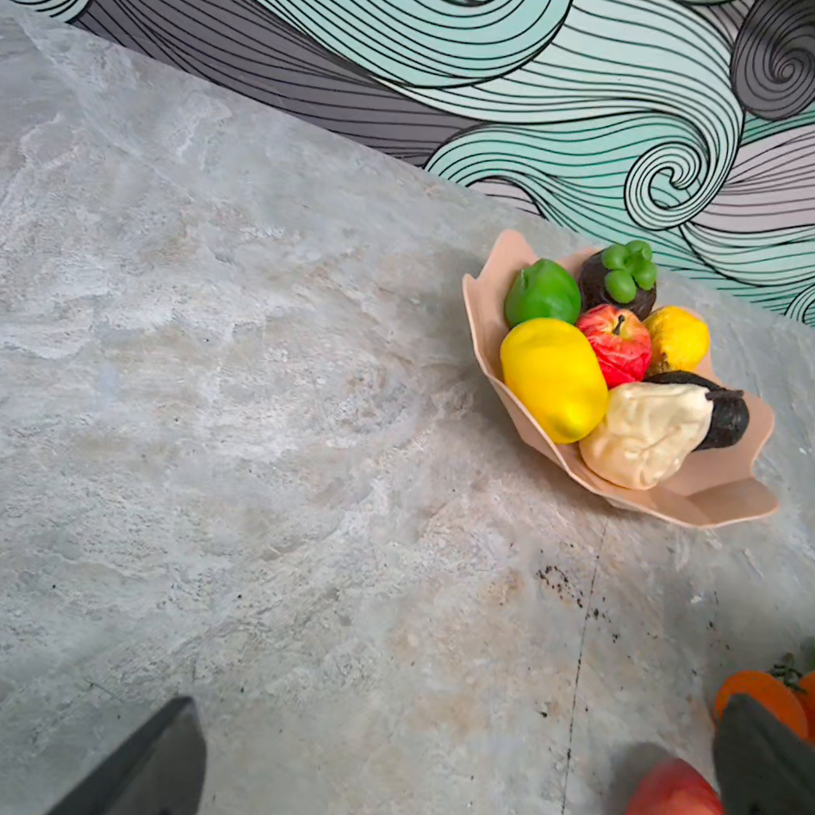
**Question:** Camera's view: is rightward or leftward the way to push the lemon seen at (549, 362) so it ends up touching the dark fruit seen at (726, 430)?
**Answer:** rightward

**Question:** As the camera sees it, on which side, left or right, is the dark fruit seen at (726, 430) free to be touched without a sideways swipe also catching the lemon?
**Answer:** right

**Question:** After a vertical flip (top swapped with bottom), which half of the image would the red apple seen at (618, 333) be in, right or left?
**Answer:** right

